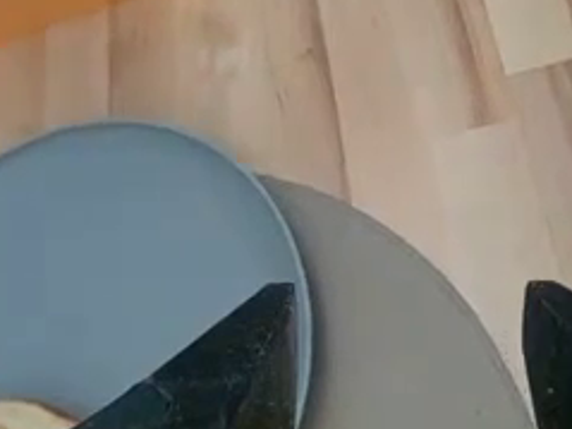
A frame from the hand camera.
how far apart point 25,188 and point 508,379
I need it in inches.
About 11.6 in apart.
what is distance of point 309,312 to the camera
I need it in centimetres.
Point 309,312 sits about 38.1 cm away.
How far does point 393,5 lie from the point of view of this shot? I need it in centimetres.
It's roughly 44.2 cm from the lens.
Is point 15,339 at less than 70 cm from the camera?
Yes.
